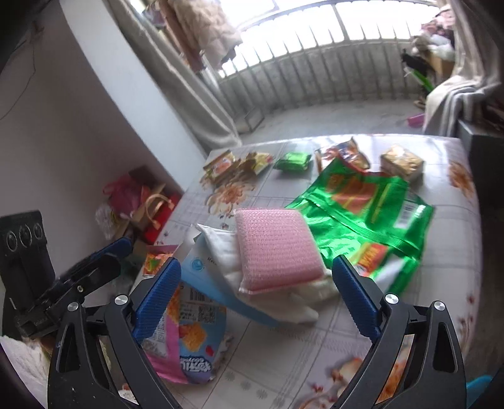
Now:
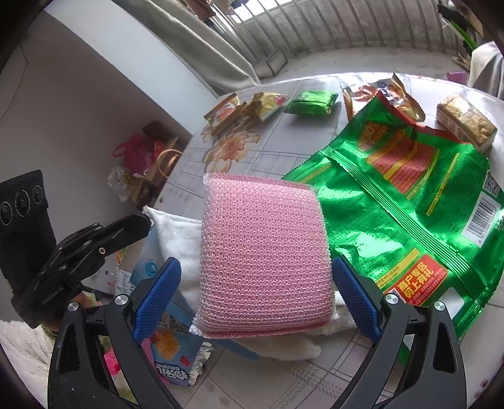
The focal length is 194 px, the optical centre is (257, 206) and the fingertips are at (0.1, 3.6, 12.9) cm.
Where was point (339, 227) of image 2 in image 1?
[317, 238]
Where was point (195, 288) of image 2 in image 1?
[234, 271]
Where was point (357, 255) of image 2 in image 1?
[330, 251]
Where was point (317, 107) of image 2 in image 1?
[297, 165]
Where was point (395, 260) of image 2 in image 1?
[355, 250]
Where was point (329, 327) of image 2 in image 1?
[322, 292]
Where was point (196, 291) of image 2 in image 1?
[235, 273]
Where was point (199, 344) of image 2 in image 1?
[223, 332]
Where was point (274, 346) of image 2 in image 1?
[287, 308]
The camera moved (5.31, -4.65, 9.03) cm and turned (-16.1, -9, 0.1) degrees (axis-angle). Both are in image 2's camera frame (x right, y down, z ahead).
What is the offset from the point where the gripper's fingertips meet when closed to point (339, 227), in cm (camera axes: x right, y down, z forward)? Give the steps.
Same point in image 1: (317, 238)
Lens distortion: small
Corrected for the turn = (317, 238) rotated by (16.1, 9, -0.1) degrees = (352, 183)
Parallax in y = 183 - 227 = -44 px
Pixels from centre = 183 - 206 = -23 px
Depth = (focal length * move down - pixels from centre * move ahead) / parallax = (194 * (-4.65) - (-23) * 9.03) / (-44) = (-902.1 - (-207.69)) / (-44) = -694.41 / (-44) = 15.8 cm
Right of the camera: about 7.1 cm
Down from the camera: about 1.8 cm
From the fingertips = (right, down, depth) - fingertips = (7.1, 1.8, 15.8) - (0.1, 3.6, 12.9) = (7.0, -1.8, 2.9) cm
Between the fingers? no
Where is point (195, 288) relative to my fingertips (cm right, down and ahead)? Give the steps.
Same point in image 1: (234, 271)
Lens distortion: large, but it has little effect on this depth
Corrected for the turn = (234, 271) rotated by (16.1, 9, -0.1) degrees = (265, 214)
Parallax in y = 214 - 288 = -74 px
Pixels from centre = 214 - 206 = 8 px
Depth = (focal length * move down - pixels from centre * move ahead) / parallax = (194 * (-4.65) - 8 * 9.03) / (-74) = (-902.1 - 72.24) / (-74) = -974.34 / (-74) = 13.2 cm
Right of the camera: about -4.7 cm
Down from the camera: about 6.1 cm
From the fingertips = (right, down, depth) - fingertips = (-4.7, 6.1, 13.2) - (0.1, 3.6, 12.9) = (-4.8, 2.5, 0.3) cm
Between the fingers? no
